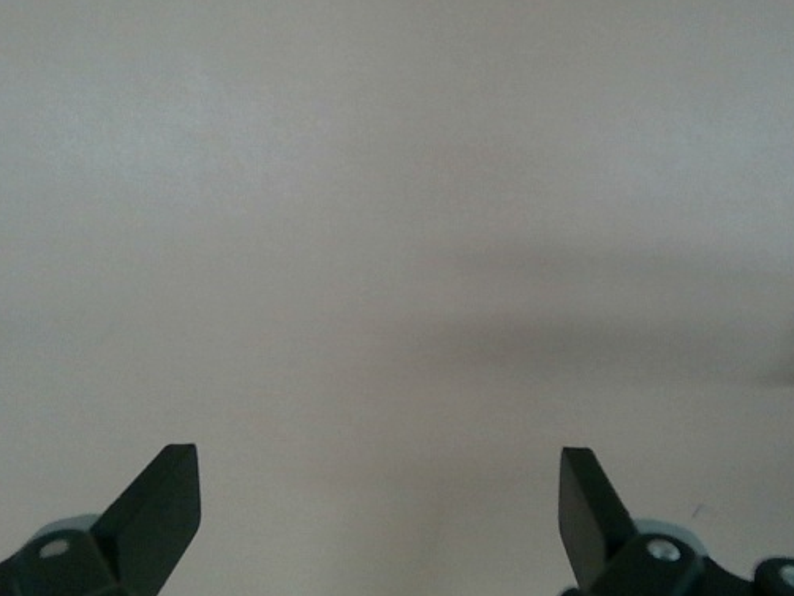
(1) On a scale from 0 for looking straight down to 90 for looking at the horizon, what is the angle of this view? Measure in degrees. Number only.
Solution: 11
